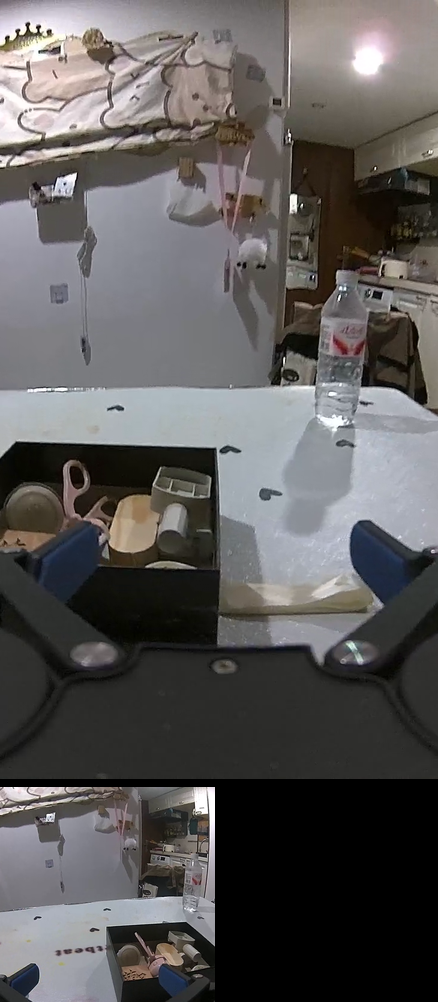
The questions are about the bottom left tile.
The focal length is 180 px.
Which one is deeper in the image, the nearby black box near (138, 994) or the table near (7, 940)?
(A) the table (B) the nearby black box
A
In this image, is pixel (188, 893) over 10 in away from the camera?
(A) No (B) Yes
B
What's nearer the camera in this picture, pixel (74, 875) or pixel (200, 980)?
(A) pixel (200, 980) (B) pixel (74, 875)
A
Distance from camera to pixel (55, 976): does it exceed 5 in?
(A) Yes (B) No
A
